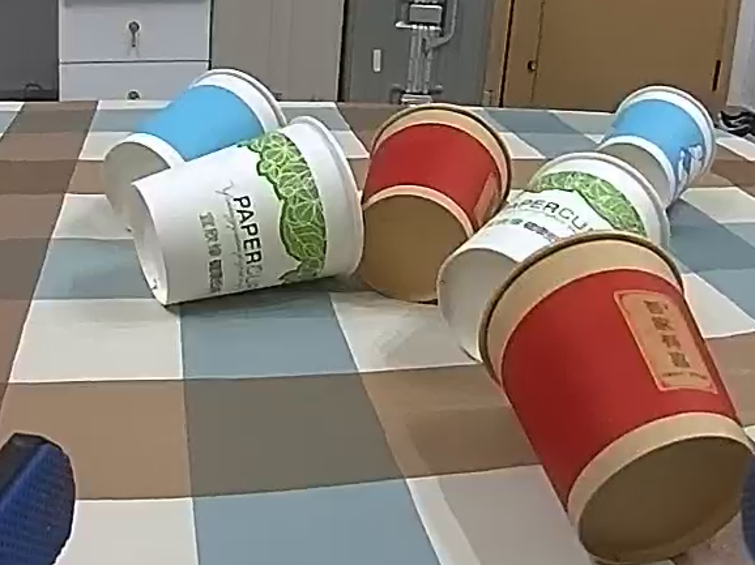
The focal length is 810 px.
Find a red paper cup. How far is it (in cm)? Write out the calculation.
Pixel: (604, 366)
Opposite edges: (532, 444), (708, 350)
Size in the image = √((708 − 532)² + (444 − 350)²) = 200 px
Real size ≈ 6.3 cm
Distance from the camera = focal length × real size ÷ size in the image = 810 × 6.3 ÷ 200 = 25.5 cm
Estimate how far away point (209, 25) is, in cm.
181.1
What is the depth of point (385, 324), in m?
0.367
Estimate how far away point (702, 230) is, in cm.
51.8
